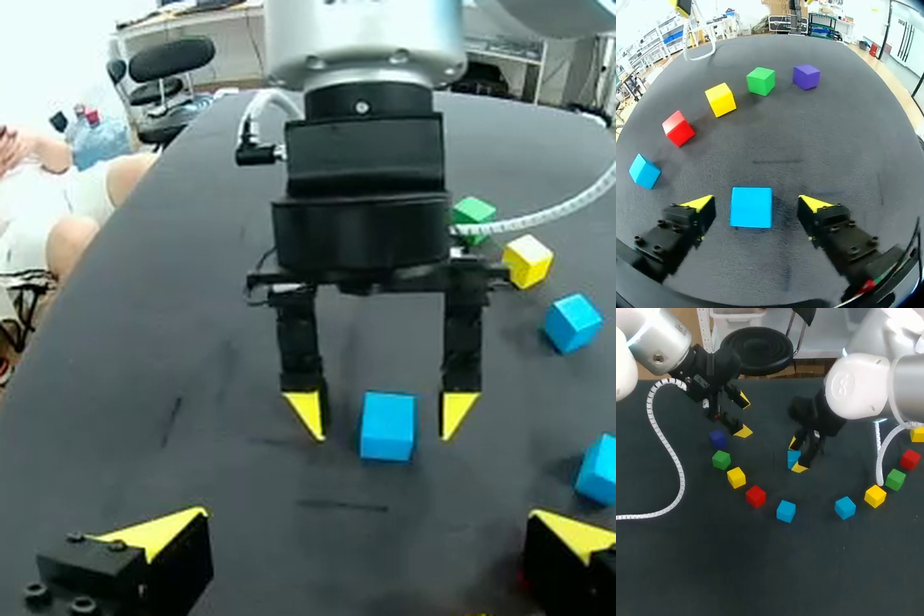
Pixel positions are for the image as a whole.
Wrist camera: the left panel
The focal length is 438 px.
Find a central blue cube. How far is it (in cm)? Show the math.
Location: (390, 426)
Opposite edges: (388, 394), (388, 461)
Size in pixels = 461 - 394 = 67 px
Actual size ≈ 4.0 cm
Depth = focal length * actual size / size in pixels = 438 * 4.0 / 67 = 26.1 cm
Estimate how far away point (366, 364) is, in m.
0.31
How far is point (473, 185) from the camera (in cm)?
45.4
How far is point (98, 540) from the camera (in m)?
0.07
